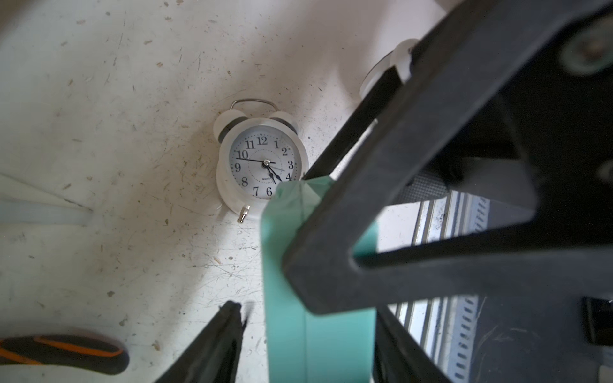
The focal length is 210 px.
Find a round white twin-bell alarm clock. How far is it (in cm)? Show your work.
Location: (262, 153)
Opposite edges: (217, 167), (302, 144)
Span in the image = √((302 − 217)² + (167 − 144)²) = 88 px
Actual span ≈ 7.9 cm
Distance from the camera = focal length × actual span / span in the image = 210 × 7.9 / 88 = 18.9 cm
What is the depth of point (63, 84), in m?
0.186
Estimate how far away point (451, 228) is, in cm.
31.0
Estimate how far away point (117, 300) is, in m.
0.174
